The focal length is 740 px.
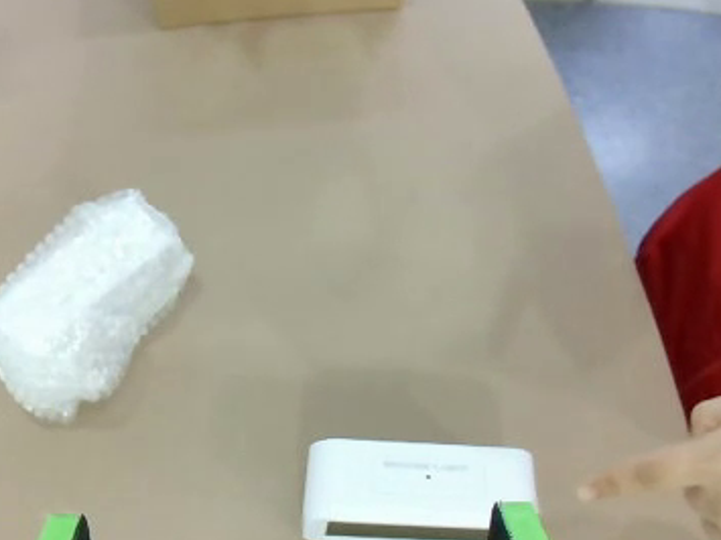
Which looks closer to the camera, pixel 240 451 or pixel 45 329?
pixel 45 329

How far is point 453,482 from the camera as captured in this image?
0.404 m

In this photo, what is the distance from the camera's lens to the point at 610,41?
220.5cm

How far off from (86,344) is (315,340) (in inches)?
6.46

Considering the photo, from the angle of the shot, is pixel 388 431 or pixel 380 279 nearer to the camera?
pixel 388 431

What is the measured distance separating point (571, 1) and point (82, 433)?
2.258m

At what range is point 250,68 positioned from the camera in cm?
65.6

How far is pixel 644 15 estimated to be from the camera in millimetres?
2307

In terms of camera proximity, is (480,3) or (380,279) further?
(480,3)

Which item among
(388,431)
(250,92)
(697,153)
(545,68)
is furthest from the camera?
(697,153)

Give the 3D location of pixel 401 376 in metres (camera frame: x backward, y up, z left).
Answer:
(-0.513, -0.074, -0.029)

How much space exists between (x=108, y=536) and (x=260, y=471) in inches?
4.29

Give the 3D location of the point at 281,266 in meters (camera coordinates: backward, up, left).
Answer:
(-0.550, 0.002, 0.059)

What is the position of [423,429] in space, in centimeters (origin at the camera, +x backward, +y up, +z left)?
(-49.4, -10.7, -4.4)

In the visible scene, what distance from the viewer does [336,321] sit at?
53.1cm

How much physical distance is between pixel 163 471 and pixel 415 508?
0.173m

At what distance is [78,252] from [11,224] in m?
0.143

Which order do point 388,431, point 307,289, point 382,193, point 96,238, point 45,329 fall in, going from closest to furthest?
point 45,329, point 96,238, point 388,431, point 307,289, point 382,193

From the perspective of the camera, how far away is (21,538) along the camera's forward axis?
1.399 ft

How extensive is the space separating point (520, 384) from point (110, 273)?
0.956 ft

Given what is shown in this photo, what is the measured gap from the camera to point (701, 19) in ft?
7.734

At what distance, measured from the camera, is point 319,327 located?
0.527 metres

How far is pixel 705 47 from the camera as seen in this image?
2271 millimetres
